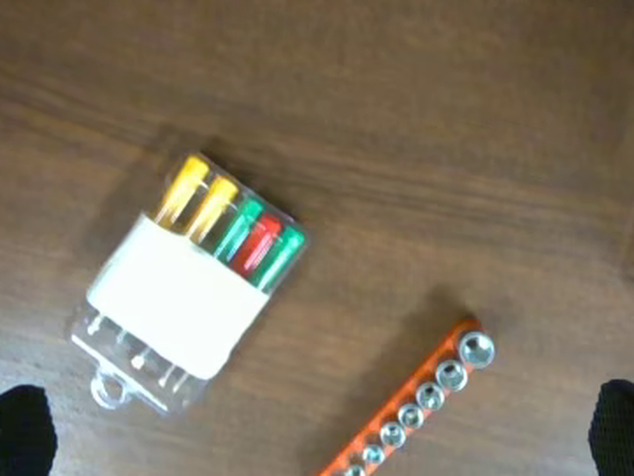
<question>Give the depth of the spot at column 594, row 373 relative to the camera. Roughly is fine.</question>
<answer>274 mm</answer>
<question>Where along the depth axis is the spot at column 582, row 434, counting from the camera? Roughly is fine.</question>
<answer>277 mm</answer>
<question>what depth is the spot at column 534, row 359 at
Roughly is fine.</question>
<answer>276 mm</answer>
